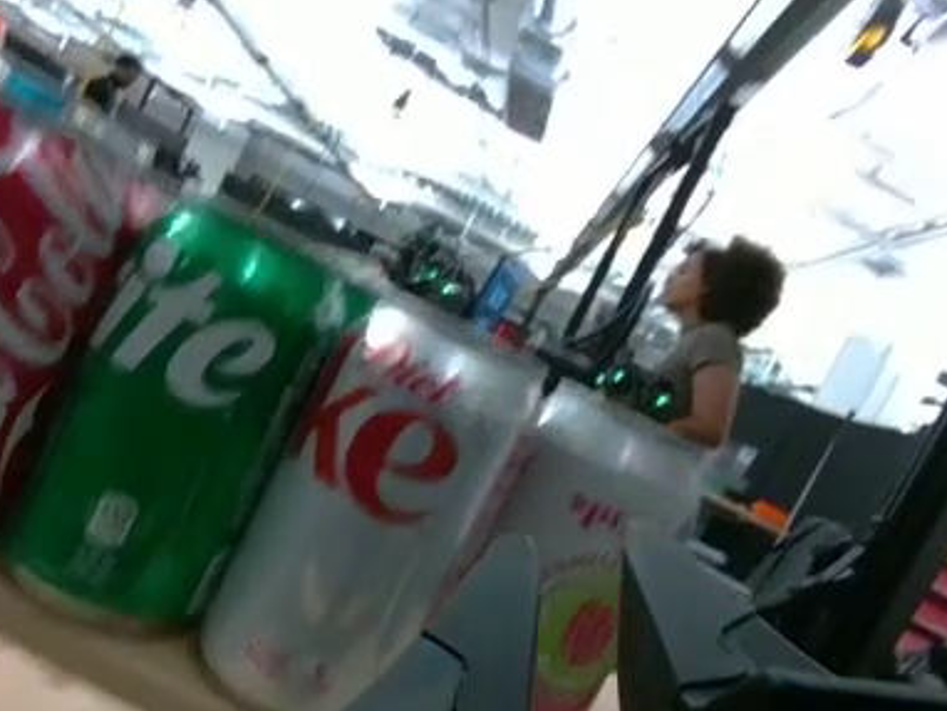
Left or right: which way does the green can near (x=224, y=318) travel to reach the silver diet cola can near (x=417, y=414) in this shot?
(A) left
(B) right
B
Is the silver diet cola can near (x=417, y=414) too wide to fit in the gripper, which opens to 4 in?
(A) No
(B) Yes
A
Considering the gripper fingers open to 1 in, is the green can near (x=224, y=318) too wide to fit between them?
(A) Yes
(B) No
A
